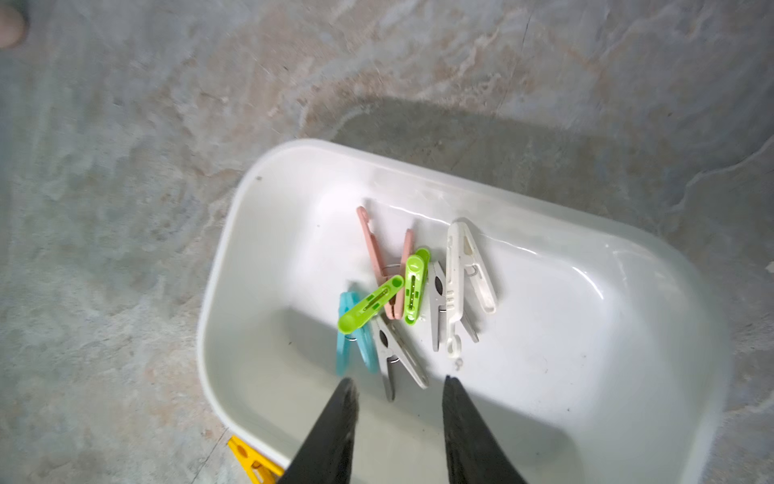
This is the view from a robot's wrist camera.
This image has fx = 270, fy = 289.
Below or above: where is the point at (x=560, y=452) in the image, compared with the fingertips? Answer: below
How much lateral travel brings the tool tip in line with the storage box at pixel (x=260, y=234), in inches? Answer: left by 3.6 inches
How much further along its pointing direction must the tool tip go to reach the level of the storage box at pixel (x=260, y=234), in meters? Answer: 0.102 meters
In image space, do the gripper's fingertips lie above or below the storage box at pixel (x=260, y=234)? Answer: below
